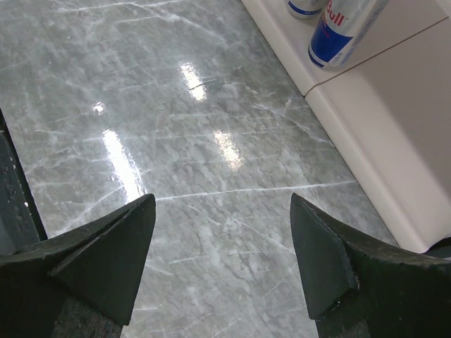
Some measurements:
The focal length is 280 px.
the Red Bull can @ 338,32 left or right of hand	right
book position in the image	Book not visible.
